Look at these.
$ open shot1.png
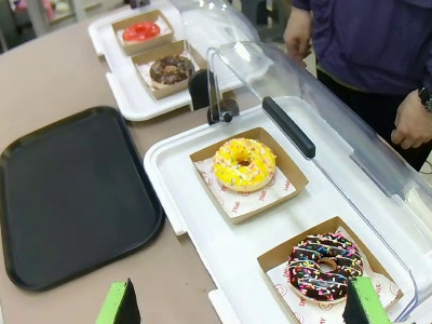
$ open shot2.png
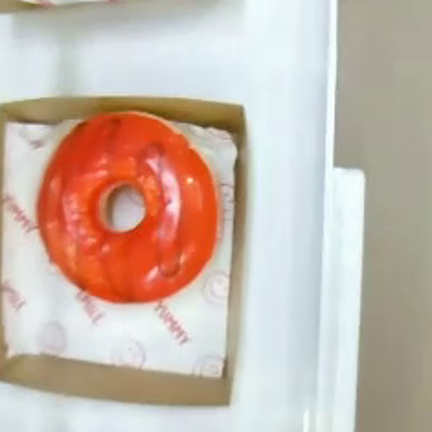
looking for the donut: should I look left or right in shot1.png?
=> Right.
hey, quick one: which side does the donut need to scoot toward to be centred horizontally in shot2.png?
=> Right.
